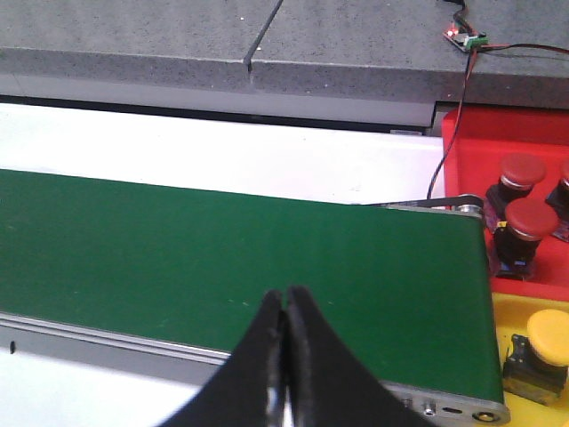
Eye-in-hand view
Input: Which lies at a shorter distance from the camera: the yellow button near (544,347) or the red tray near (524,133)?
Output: the yellow button
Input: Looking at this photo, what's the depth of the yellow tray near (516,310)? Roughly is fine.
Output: roughly 36 centimetres
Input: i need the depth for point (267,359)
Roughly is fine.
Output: roughly 8 centimetres
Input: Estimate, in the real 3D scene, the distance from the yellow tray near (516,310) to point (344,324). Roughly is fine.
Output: roughly 15 centimetres
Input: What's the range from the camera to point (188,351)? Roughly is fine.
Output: roughly 31 centimetres
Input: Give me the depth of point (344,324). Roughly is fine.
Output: roughly 31 centimetres
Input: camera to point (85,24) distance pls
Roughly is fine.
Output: roughly 61 centimetres
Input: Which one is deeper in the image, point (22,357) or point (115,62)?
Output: point (115,62)
